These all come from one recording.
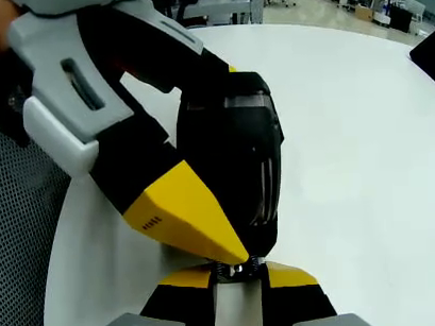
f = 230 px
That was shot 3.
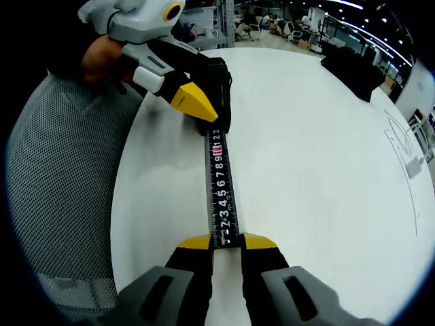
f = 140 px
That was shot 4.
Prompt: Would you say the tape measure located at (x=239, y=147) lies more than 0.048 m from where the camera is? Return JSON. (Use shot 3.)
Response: {"value": true}

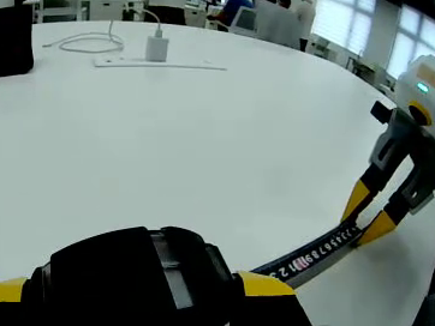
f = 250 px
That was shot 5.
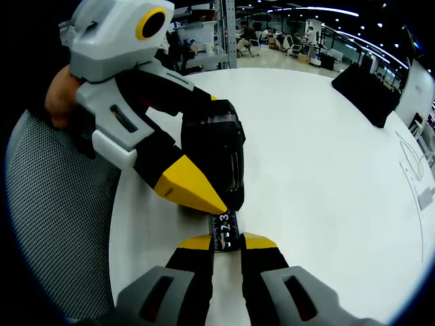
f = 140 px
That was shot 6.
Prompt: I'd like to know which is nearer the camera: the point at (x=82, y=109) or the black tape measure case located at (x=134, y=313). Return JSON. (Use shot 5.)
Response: {"value": "black tape measure case located at (x=134, y=313)"}

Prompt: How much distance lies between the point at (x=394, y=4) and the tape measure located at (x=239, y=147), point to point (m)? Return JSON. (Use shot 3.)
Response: {"value_m": 5.213}

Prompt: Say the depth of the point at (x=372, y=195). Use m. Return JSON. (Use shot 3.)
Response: {"value_m": 0.143}

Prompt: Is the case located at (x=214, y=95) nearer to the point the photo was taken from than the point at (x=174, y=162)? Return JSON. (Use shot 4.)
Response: {"value": true}

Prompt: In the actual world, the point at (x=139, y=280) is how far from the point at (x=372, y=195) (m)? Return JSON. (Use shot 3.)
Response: {"value_m": 0.176}

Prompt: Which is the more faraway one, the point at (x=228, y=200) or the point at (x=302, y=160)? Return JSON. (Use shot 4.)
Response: {"value": "point at (x=302, y=160)"}

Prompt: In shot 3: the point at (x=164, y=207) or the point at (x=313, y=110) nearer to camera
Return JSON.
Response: {"value": "point at (x=164, y=207)"}

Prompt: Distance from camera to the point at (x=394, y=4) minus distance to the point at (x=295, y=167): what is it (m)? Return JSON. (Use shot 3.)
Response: {"value_m": 2.363}

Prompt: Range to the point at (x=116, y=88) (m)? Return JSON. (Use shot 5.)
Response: {"value_m": 0.352}

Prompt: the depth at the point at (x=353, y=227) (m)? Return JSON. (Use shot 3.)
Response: {"value_m": 0.129}

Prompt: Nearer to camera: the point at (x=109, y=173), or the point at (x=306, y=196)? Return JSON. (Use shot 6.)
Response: {"value": "point at (x=306, y=196)"}

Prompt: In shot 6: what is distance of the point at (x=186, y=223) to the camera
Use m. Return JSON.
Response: {"value_m": 0.134}

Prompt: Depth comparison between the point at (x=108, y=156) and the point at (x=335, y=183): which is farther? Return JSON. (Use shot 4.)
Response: {"value": "point at (x=108, y=156)"}

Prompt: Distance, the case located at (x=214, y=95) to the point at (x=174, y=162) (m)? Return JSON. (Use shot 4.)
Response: {"value_m": 0.091}

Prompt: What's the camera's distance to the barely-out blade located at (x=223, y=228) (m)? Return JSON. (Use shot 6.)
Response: {"value_m": 0.117}

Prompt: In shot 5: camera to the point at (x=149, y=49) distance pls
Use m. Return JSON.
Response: {"value_m": 0.475}

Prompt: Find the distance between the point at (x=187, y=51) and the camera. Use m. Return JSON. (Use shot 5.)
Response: {"value_m": 0.631}

